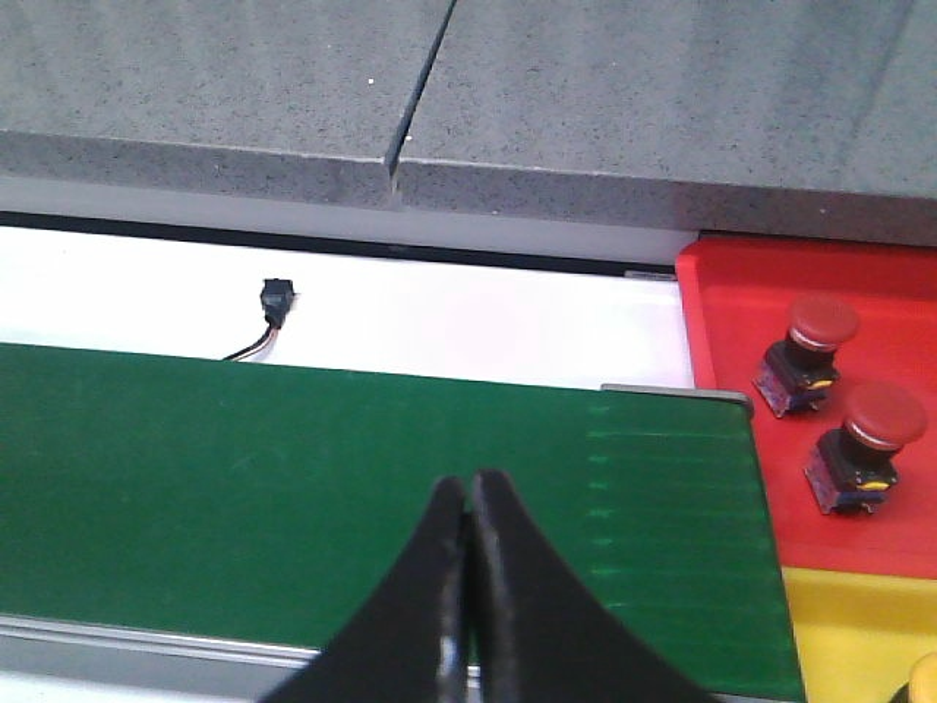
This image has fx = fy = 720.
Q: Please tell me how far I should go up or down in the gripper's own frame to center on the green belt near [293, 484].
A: The gripper's vertical error to the green belt near [293, 484], expressed in its own frame, is 11.7 centimetres down.
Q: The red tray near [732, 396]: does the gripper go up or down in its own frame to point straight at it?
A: In the gripper's frame, the vertical direction toward the red tray near [732, 396] is down.
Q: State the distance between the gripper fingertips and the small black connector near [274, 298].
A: About 42.4 centimetres from the small black connector near [274, 298].
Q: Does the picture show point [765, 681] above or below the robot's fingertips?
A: Point [765, 681] appears below the robot's fingertips in the picture.
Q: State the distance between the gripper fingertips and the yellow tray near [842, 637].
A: About 32.9 centimetres from the yellow tray near [842, 637].
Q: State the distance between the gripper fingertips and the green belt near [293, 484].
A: About 24.8 centimetres from the green belt near [293, 484].
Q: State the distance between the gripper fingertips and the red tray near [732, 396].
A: About 29.7 centimetres from the red tray near [732, 396].
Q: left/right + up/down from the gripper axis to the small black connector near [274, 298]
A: To line the gripper up with the small black connector near [274, 298] in its own frame, it should move 14.1 centimetres left and 8.5 centimetres down.
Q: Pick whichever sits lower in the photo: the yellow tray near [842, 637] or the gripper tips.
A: In the photo, the yellow tray near [842, 637] appears lower than the gripper tips.
